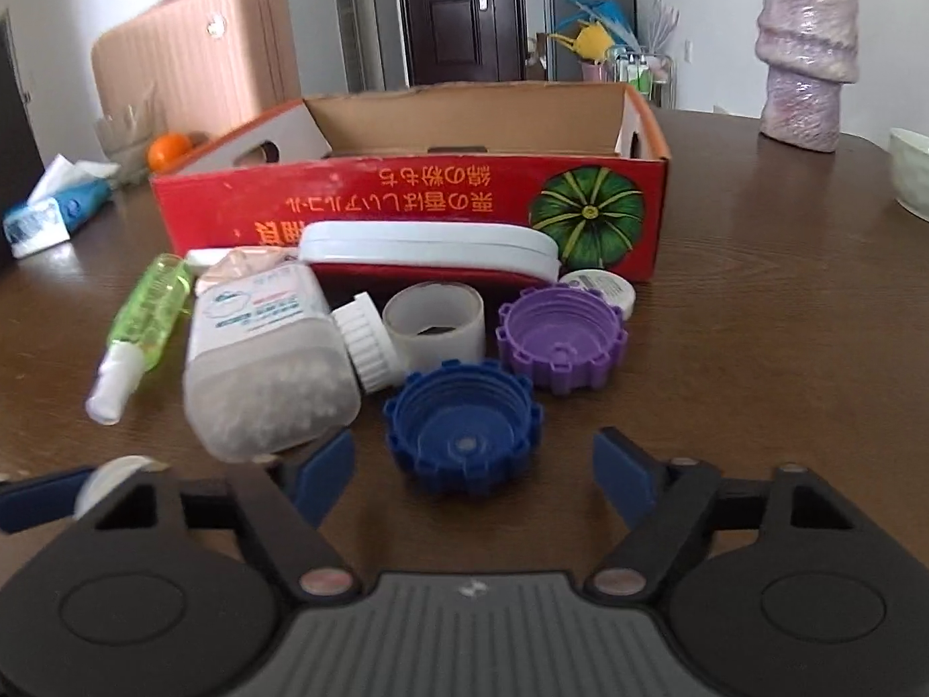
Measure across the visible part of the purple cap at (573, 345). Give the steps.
True size ≈ 5.1 cm
Edges: (510, 302), (611, 371)
Size in pixels = √((611 - 510)² + (371 - 302)²) = 122 px
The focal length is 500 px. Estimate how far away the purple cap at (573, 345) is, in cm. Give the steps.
Distance = focal length · true size / size in pixels = 500 · 5.1 / 122 = 20.9 cm
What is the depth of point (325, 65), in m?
2.869
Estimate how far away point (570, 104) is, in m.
0.412
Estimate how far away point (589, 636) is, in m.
0.046
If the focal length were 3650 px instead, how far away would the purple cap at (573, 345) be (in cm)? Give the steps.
Distance = focal length · true size / size in pixels = 3650 · 5.1 / 122 = 152.6 cm
